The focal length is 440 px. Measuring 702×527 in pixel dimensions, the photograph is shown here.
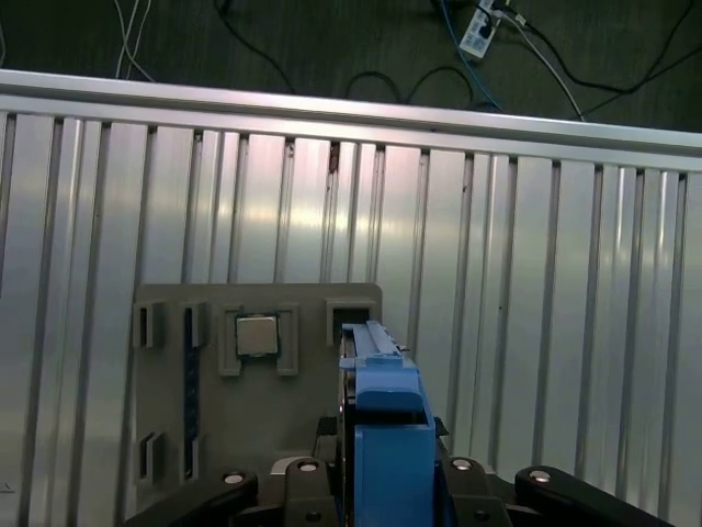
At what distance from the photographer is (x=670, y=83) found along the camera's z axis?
1.290m

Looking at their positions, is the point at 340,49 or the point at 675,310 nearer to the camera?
the point at 675,310

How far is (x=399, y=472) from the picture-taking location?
113 millimetres

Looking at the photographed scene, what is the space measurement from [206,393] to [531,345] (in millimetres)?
285

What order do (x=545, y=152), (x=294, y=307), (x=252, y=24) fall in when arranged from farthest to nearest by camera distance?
(x=252, y=24) > (x=545, y=152) > (x=294, y=307)

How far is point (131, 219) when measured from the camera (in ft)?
1.229

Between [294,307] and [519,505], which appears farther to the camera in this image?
[294,307]

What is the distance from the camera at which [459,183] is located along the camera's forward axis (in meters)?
0.387

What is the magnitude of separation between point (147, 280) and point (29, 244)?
10.6cm

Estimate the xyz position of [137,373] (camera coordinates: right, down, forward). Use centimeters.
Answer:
(-17.7, 8.8, 36.3)

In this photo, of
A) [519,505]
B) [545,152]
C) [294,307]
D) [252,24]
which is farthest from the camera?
[252,24]

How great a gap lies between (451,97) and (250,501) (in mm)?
1304

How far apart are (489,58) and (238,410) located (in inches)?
49.29

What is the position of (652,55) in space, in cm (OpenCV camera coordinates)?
(90.7, -63.6, 128.6)

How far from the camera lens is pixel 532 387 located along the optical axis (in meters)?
0.385

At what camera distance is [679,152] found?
397 mm

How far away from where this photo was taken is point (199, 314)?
1.138ft

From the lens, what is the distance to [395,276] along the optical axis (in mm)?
383

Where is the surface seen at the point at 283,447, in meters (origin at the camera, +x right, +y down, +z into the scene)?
(-0.055, 0.151, 0.367)

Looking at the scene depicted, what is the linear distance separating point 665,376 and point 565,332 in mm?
102

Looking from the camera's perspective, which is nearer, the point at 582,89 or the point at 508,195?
the point at 508,195

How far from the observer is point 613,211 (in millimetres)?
392

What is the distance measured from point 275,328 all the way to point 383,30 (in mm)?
1154
